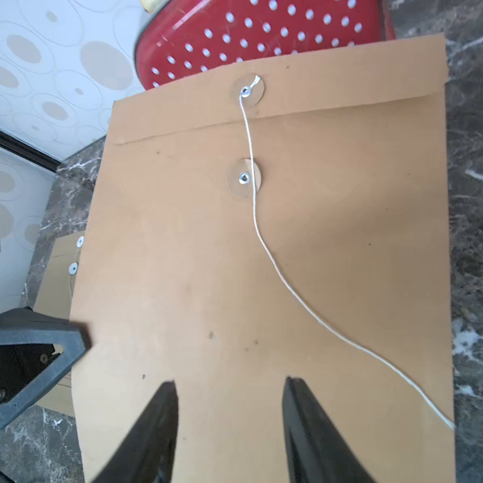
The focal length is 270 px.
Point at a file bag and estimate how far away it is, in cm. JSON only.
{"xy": [264, 284], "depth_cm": 15.6}
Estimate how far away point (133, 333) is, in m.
0.173
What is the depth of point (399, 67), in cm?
15.6
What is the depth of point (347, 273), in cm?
14.3
